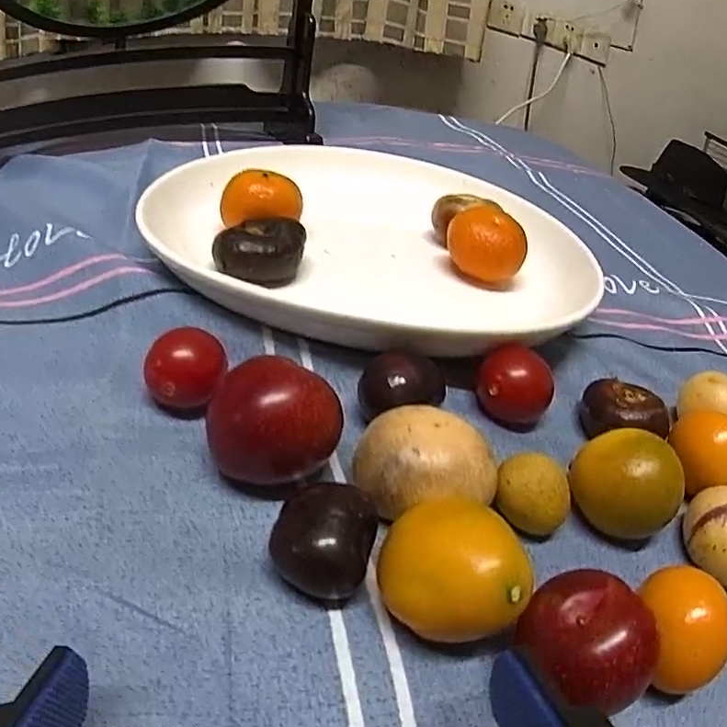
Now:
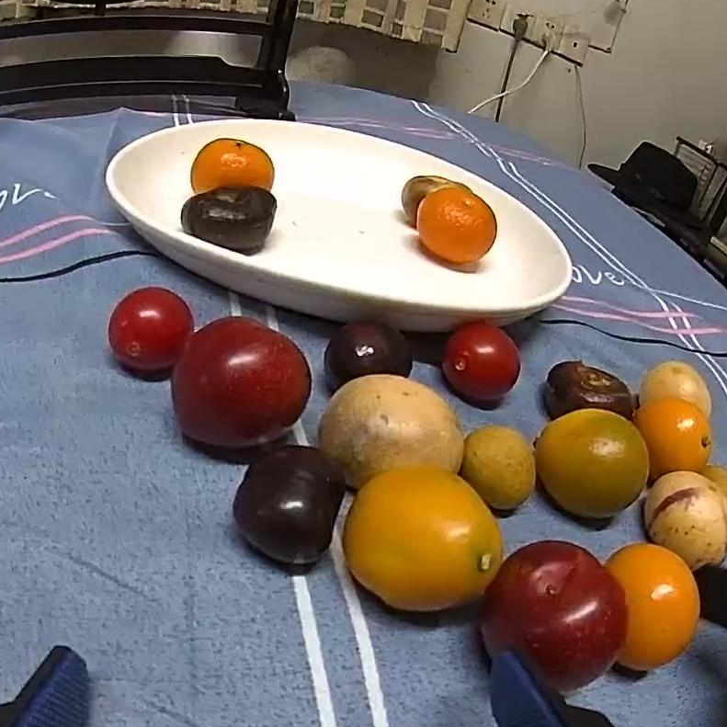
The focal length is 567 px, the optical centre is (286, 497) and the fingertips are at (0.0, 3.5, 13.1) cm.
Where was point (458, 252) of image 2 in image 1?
[489, 271]
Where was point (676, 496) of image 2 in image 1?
[714, 513]
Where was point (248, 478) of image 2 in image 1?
[283, 515]
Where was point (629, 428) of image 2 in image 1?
[663, 447]
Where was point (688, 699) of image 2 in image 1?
[725, 721]
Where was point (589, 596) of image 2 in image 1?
[619, 625]
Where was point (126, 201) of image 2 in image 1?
[156, 240]
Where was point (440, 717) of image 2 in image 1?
out of view
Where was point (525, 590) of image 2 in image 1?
[555, 621]
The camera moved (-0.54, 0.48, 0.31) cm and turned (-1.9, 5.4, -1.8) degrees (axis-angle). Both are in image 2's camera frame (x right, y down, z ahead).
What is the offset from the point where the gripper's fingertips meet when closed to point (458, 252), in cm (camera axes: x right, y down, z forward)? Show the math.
Same point in image 1: (489, 271)
Lens distortion: too large to triangulate
Estimated depth ≈ 27.1 cm
Right of the camera ≈ 9.1 cm
Down from the camera ≈ -13.0 cm
Offset = (right, down, depth) − fingertips = (9.1, -13.0, 27.1) − (0.0, 3.5, 13.1) = (9.1, -16.5, 14.0) cm
Between the fingers? no
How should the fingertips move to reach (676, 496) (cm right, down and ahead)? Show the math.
Same point in image 1: (714, 513)
Lens distortion: too large to triangulate
Estimated depth ≈ 17.0 cm
Right of the camera ≈ 14.2 cm
Down from the camera ≈ 0.0 cm
Offset = (right, down, depth) − fingertips = (14.2, 0.0, 17.0) − (0.0, 3.5, 13.1) = (14.2, -3.5, 3.9) cm
Between the fingers? no
